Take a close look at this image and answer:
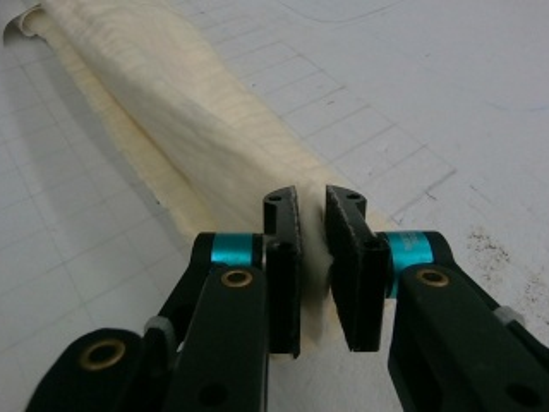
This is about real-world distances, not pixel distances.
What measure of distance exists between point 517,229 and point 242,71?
0.163 m

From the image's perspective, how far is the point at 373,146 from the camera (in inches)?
7.36

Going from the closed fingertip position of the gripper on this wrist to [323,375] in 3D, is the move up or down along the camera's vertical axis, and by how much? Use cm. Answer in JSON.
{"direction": "down", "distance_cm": 4.9}

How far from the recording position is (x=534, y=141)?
0.198 metres

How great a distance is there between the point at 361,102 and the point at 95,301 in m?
0.164

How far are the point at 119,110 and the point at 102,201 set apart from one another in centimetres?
5.2

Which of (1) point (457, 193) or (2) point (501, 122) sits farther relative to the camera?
(2) point (501, 122)

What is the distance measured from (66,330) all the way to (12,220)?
56mm

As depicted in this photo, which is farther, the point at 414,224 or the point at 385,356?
the point at 414,224

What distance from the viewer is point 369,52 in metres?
0.240

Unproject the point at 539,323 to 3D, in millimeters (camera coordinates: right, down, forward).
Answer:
(97, 43, 137)

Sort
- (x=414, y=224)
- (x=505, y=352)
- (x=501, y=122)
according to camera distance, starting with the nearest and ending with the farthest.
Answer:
(x=505, y=352) → (x=414, y=224) → (x=501, y=122)

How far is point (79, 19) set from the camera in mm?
185

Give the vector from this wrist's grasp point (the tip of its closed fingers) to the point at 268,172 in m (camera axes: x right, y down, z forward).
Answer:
(-0.010, -0.017, 0.003)

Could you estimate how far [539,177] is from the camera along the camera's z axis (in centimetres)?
18.2

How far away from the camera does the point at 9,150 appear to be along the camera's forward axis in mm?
171

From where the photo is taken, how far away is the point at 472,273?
14.7 cm

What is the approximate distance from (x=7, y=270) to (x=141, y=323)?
0.056 m

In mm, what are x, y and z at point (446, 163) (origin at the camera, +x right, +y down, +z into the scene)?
(85, -21, 183)

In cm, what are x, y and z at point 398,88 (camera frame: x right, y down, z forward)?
(7.3, -6.9, 21.8)

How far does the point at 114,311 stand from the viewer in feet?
0.424

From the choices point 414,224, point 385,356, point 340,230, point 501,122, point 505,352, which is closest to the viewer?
point 505,352

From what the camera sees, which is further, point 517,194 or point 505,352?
point 517,194

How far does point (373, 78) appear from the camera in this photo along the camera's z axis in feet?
0.731

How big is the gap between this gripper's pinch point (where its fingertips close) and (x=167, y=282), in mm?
58

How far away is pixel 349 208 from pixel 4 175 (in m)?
0.154

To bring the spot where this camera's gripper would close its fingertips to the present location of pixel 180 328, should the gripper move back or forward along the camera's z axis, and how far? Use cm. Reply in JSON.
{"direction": "back", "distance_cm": 4.5}
